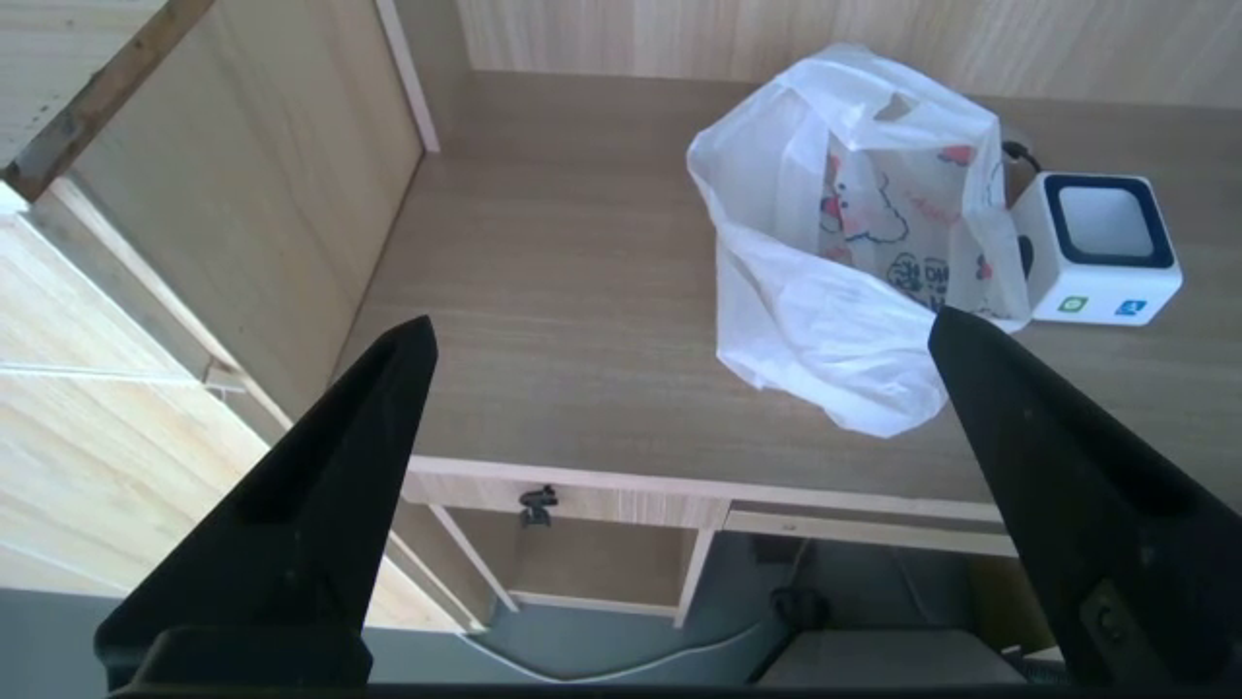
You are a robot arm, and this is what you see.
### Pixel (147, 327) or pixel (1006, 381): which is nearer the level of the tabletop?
Pixel (147, 327) is lower.

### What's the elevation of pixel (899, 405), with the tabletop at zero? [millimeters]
It's 46mm up.

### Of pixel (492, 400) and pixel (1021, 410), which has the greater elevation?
Pixel (1021, 410) is higher.

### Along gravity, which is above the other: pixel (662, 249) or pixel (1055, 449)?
Pixel (1055, 449) is higher.

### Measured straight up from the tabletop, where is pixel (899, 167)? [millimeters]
It's 17mm up.

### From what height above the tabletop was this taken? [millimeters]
It's 413mm up.

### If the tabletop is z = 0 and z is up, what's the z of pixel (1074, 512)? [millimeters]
Its height is 329mm.

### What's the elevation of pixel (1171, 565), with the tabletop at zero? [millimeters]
It's 340mm up.

